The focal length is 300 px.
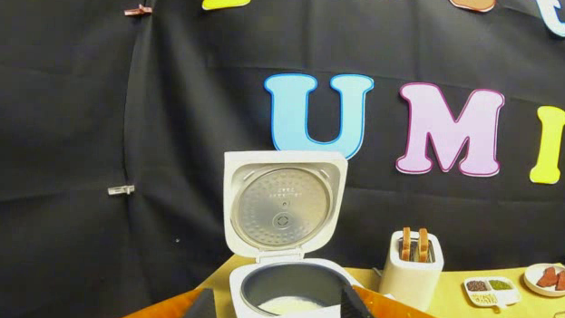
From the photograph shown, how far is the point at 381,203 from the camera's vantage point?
2.734ft

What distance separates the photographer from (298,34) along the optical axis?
0.849m

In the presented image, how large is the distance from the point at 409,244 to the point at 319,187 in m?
0.255

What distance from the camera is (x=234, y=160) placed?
0.492 m

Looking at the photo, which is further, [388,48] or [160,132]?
[160,132]

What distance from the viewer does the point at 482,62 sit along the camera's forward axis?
0.699m

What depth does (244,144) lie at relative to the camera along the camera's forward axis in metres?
0.916

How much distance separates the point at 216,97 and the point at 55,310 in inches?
37.14

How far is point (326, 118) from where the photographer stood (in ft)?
2.826

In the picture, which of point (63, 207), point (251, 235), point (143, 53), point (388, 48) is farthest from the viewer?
point (143, 53)

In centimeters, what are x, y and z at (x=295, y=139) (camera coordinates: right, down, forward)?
(3.9, -6.9, 88.7)

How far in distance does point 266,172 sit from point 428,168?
0.546 metres

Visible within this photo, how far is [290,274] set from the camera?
0.548m

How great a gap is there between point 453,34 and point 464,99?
0.773 ft

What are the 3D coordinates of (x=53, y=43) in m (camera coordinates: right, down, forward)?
(-0.650, -0.380, 0.574)

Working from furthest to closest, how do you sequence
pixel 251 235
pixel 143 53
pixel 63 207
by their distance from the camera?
pixel 143 53 → pixel 63 207 → pixel 251 235

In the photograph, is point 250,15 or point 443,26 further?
point 250,15

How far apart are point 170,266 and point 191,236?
180 mm

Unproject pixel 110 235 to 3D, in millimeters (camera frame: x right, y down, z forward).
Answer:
(-582, 293, 828)

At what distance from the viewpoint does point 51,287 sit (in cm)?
56.0

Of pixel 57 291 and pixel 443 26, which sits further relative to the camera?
pixel 443 26

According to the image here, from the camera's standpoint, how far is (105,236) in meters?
0.807

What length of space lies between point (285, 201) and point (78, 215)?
25.73 inches
